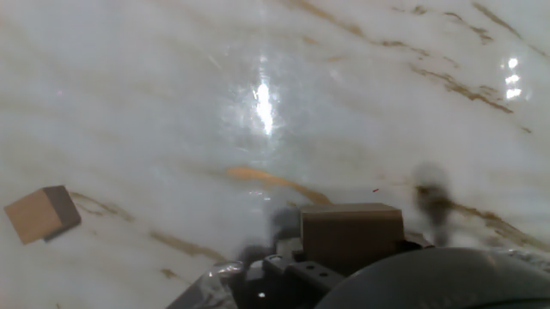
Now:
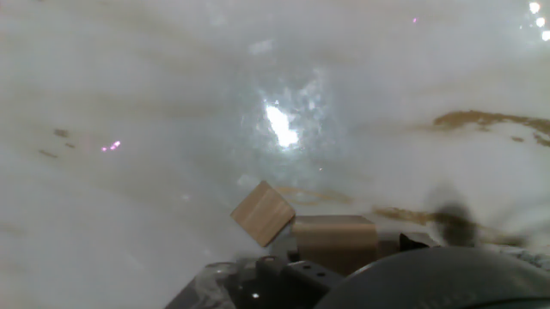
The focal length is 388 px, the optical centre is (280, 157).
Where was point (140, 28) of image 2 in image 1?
out of view
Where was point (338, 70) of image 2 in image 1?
[152, 104]
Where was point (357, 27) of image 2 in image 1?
[179, 71]
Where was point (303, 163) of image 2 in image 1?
[100, 177]
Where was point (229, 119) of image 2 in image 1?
[43, 122]
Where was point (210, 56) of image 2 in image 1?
[40, 60]
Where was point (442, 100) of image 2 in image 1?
[235, 154]
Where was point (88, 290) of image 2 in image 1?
out of view
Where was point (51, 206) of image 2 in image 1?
out of view
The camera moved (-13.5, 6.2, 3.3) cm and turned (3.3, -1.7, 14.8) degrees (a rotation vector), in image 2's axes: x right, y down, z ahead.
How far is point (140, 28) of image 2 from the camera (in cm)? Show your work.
In image 1: out of view, so can't triangulate
Depth by eye ~ 27.3 cm
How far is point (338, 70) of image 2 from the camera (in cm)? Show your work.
In image 1: (152, 104)
Lens distortion: small
Corrected for the turn = (152, 104) rotated by (-3.3, 1.7, -14.8) degrees = (159, 159)
Shift in x = 159 - 338 = -179 px
Pixels from centre = 159 - 280 = -121 px
Depth = (focal length * move right - pixels from centre * move ahead) / shift = (388 * (-13.5) - (-121) * 3.3) / (-179) = (-5238 - (-399.3)) / (-179) = -4838.7 / (-179) = 27.0 cm
